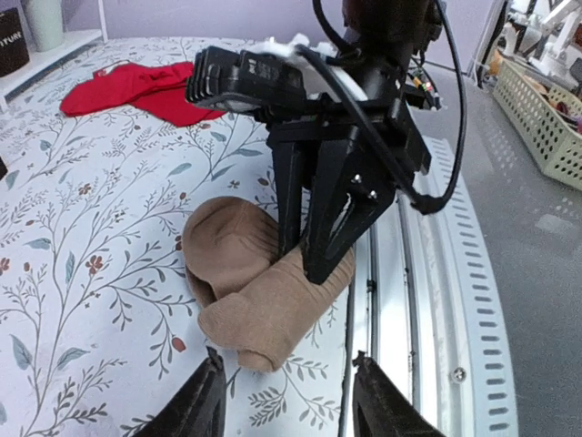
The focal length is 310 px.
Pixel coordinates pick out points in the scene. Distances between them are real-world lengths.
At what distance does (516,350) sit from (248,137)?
30.9cm

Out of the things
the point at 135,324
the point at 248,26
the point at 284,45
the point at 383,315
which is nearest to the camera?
the point at 284,45

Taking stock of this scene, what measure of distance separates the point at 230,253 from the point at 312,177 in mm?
72

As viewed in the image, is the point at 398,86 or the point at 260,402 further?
the point at 398,86

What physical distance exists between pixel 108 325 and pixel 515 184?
0.43 meters

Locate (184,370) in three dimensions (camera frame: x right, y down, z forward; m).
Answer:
(-0.061, 0.091, 0.159)

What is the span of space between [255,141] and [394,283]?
0.19 m

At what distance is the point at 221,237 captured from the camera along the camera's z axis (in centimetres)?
20.6

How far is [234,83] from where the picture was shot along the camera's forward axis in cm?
11.3

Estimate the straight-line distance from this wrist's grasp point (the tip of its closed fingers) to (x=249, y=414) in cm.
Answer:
8.2

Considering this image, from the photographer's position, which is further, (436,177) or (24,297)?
(436,177)

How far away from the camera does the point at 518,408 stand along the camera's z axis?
0.475 ft

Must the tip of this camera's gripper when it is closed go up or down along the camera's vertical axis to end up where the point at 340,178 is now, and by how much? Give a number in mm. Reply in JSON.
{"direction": "up", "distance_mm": 70}

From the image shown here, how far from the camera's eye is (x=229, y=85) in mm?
113

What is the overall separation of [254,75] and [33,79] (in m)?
0.59

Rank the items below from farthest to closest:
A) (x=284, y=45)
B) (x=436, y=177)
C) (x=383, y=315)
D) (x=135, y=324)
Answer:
(x=436, y=177) → (x=383, y=315) → (x=135, y=324) → (x=284, y=45)

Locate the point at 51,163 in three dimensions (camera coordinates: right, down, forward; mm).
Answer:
(-254, -54, 264)

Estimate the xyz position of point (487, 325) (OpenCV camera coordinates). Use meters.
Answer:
(0.149, 0.083, 0.189)

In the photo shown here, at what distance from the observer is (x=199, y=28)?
0.56 meters

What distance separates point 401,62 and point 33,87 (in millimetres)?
577

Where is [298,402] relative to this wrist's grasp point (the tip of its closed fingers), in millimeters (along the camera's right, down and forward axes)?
(6, 55, 60)

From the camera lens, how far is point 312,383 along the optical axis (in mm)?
162

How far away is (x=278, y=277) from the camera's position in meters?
0.16

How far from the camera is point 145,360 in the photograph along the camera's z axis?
0.16 meters

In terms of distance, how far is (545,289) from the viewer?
21.2 centimetres

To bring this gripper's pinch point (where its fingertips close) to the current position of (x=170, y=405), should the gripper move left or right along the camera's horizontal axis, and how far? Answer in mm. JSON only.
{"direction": "left", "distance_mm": 29}
